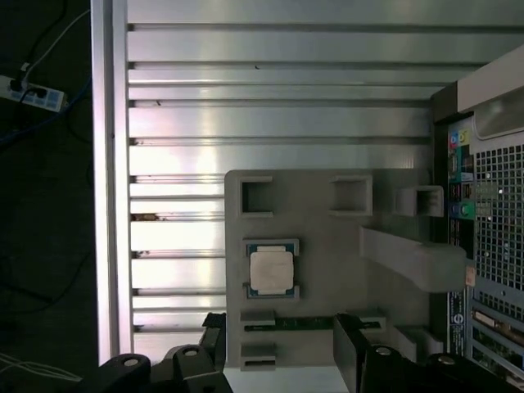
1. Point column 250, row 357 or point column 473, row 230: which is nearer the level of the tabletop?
Point column 250, row 357
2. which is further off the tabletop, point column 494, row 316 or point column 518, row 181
Point column 518, row 181
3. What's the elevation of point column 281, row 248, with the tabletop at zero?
1.7 cm
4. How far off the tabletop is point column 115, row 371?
24.9 cm
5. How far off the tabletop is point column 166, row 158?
0.0 cm
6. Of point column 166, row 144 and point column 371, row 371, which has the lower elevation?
Point column 166, row 144
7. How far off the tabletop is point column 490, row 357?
4.4 cm
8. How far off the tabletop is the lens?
33.9 cm
